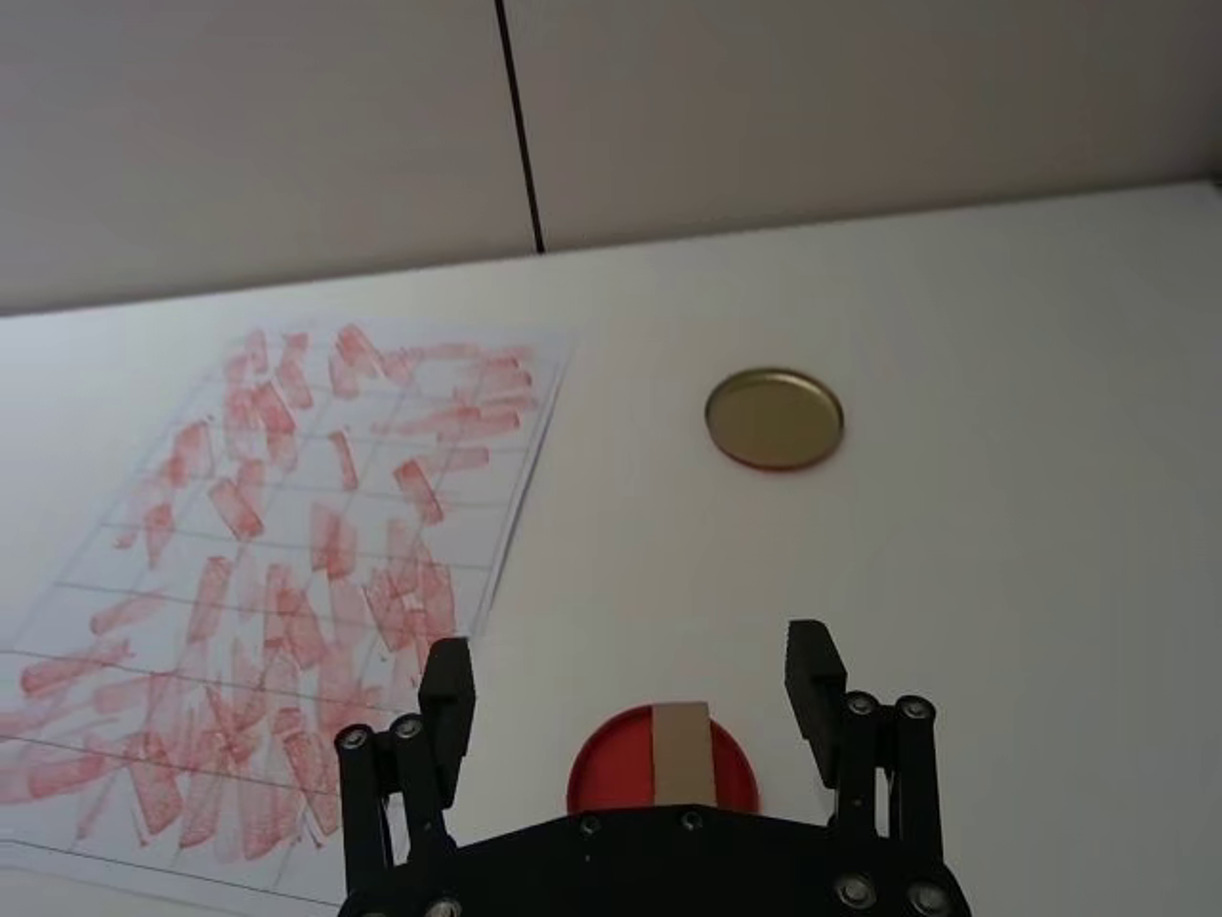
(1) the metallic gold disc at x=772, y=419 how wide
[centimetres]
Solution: 6.4 cm
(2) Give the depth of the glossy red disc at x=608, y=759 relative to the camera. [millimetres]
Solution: 255 mm
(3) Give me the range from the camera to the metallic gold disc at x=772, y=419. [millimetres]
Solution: 353 mm
